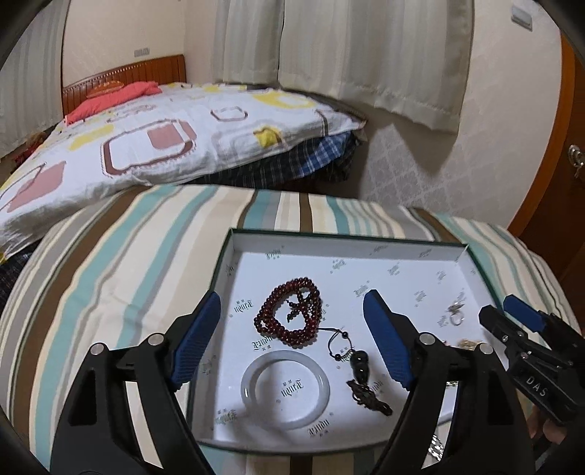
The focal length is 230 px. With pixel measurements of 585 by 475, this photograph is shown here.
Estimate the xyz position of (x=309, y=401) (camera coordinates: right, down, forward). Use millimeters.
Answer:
(14, 134, 146)

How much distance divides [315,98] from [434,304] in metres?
0.973

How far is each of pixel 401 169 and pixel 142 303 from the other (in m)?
0.932

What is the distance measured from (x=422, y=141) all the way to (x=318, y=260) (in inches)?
28.84

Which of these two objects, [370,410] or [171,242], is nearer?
[370,410]

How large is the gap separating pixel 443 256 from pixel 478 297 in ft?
0.271

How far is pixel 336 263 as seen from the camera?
26.1 centimetres

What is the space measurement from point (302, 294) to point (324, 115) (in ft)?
2.344

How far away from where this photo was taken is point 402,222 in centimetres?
34.2

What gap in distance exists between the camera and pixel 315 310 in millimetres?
203

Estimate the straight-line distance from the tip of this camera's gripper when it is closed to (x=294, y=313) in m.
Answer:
0.086

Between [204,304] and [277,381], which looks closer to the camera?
[204,304]

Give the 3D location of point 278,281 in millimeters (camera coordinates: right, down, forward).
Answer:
(-15, 48, 236)

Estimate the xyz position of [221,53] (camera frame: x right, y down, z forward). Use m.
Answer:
(-0.468, -1.197, 1.063)

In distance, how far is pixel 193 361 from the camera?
7.3cm

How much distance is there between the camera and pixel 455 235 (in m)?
0.330

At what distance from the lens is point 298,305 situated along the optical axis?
212 millimetres

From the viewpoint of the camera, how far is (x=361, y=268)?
0.847 feet

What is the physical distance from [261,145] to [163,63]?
2.211 metres

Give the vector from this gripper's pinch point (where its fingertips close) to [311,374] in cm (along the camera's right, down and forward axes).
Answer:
(1.6, 8.2, 3.3)

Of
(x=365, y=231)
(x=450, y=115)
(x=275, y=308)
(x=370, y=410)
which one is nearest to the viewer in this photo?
(x=370, y=410)

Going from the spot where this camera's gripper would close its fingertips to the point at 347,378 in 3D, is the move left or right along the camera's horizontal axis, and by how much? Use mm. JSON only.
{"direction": "right", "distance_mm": 47}

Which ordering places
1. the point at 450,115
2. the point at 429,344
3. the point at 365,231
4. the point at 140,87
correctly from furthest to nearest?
the point at 140,87 > the point at 450,115 > the point at 365,231 > the point at 429,344

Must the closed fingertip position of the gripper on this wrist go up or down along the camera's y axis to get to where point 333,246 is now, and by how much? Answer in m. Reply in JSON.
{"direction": "up", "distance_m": 0.022}

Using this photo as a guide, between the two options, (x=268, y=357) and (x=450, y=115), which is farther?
(x=450, y=115)

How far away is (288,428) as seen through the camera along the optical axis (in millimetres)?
126

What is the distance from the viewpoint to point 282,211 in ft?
1.079
